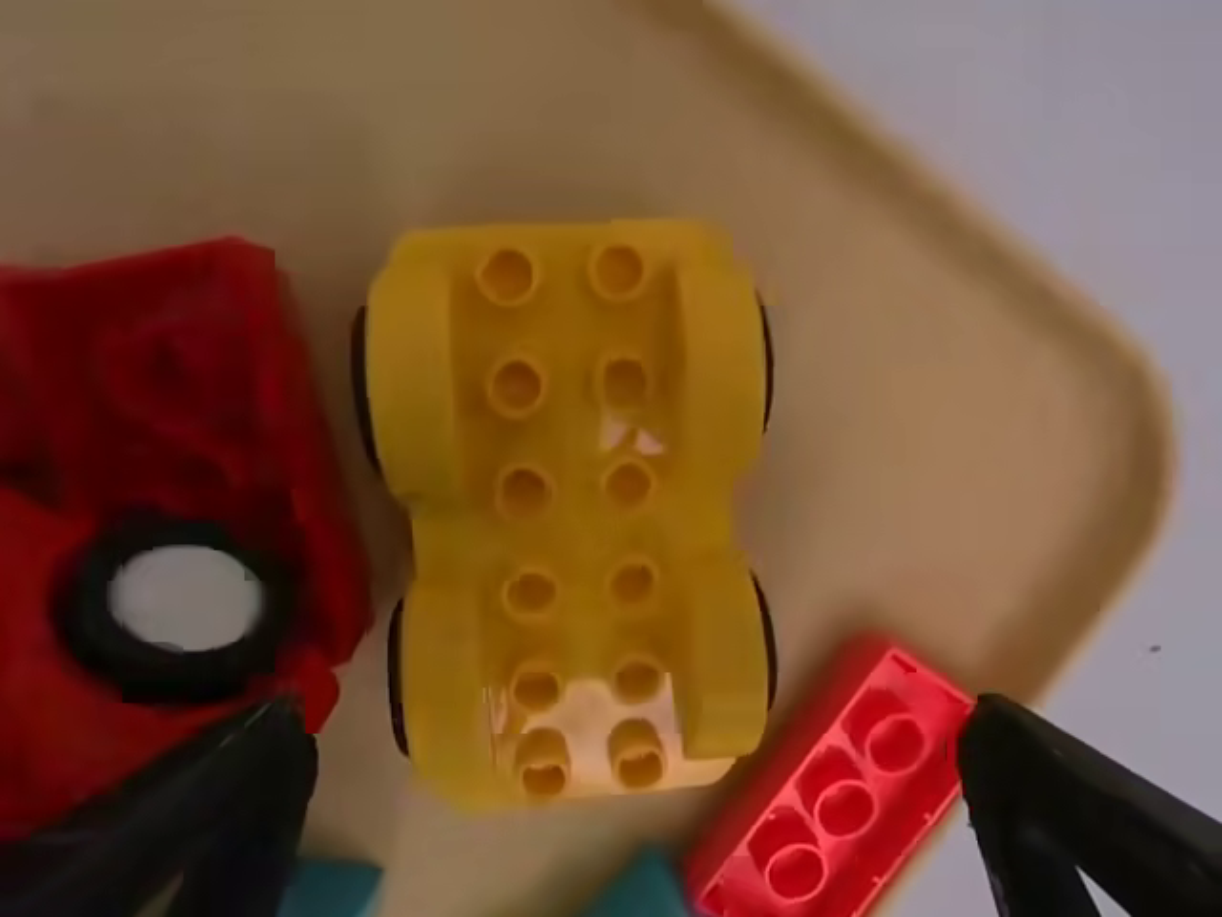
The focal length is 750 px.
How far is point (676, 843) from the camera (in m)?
0.156
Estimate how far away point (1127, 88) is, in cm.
13.8
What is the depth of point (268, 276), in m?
0.109
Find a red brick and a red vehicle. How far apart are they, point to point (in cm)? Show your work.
Red brick: pixel (833, 784), depth ≈ 14.4 cm
Red vehicle: pixel (172, 495), depth ≈ 11.0 cm
Difference across the image ≈ 12.2 cm
Depth difference = 14.4 − 11.0 = 3.4 cm
Total distance = √(difference across the image² + depth difference²) = √(12.2² + 3.4²) = 12.7 cm
